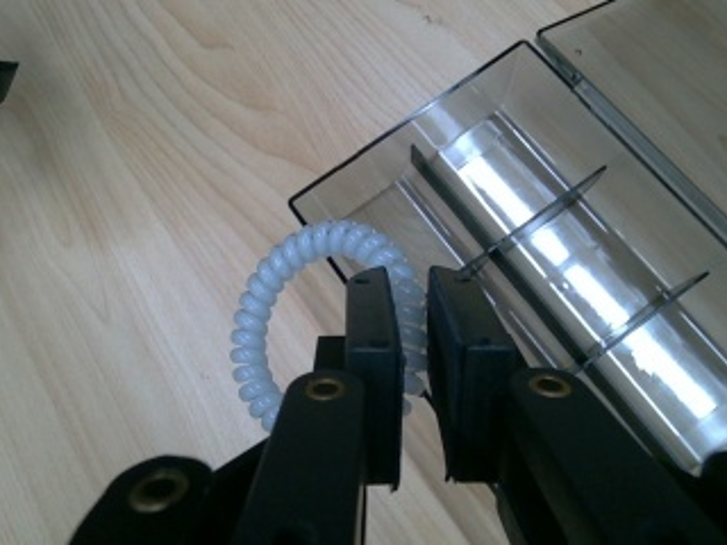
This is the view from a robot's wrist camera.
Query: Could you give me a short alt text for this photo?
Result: A black gripper reaches toward a pale coiled ring beside a clear divided box.
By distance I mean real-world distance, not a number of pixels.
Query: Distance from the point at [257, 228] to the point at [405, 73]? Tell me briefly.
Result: Estimated: 0.113 meters.
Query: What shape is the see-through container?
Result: Rectangular
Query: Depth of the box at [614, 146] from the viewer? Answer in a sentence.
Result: It's about 0.198 meters away.
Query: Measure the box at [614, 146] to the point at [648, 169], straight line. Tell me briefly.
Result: 0.017 meters
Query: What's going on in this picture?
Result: Black gripper jaws are positioned over a pale, spiral-coiled band on a light wood-grain surface, next to an open transparent plastic case with compartments.
